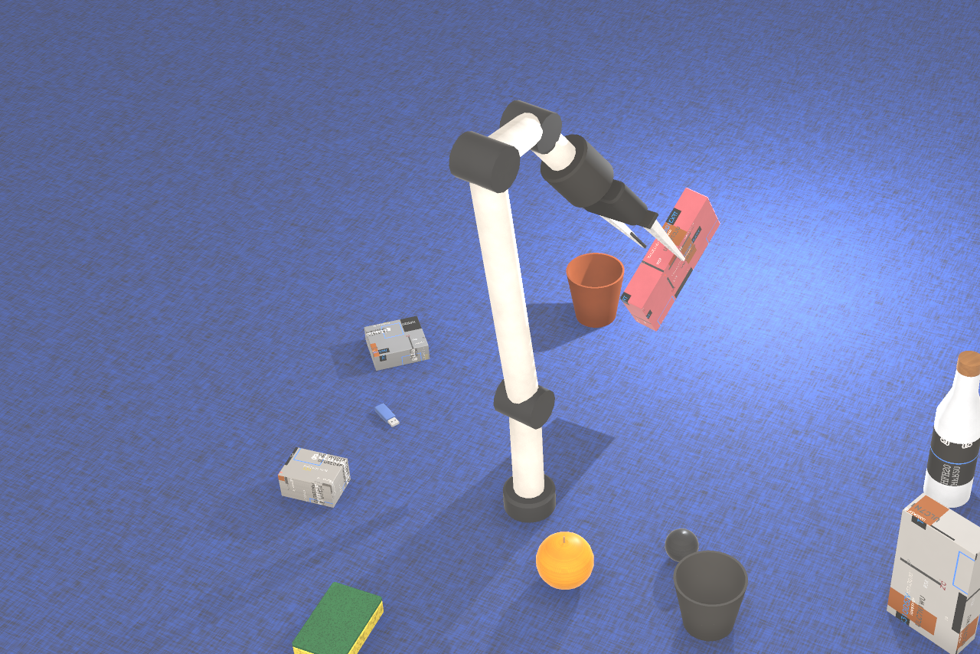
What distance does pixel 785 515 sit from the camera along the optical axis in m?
2.07

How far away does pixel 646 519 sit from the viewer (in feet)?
6.82

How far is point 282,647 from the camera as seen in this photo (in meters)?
1.95

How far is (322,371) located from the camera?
234.6 cm

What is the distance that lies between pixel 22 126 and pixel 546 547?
1487mm

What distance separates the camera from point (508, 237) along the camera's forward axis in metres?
1.78

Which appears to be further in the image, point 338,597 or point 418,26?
point 418,26

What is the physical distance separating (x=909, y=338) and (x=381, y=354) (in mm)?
777

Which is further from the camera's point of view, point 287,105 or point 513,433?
point 287,105

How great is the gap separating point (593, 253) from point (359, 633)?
0.74 metres

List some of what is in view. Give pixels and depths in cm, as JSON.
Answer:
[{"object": "plug", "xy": [387, 414], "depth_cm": 225.1}, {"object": "cup", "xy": [710, 587], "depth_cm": 195.0}]

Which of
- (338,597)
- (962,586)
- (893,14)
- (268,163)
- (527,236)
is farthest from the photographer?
(893,14)

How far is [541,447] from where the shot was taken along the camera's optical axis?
2.03 meters

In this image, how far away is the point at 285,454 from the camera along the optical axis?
2.21 metres

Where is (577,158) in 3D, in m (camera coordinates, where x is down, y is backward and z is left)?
(-0.211, -1.984, -0.110)

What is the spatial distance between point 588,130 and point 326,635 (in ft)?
3.96

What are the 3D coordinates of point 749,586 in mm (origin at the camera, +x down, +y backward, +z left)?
(325, -1981, -325)

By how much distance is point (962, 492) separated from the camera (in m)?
2.05
